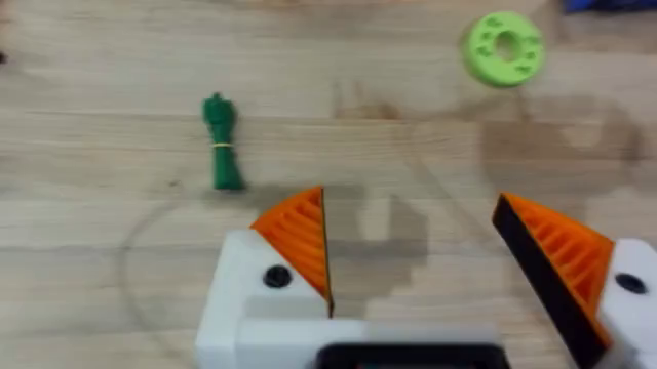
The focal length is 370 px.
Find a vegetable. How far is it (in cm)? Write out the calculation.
Location: (222, 154)
Endpoints: (216, 92), (229, 190)
Size in the image = sqrt((229 - 216)^2 + (190 - 92)^2) = 99 px
Real size ≈ 10.2 cm
Distance = focal length * real size / size in the image = 370 * 10.2 / 99 = 38.1 cm
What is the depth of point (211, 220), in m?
0.400
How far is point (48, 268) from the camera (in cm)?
38.0
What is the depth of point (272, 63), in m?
0.421
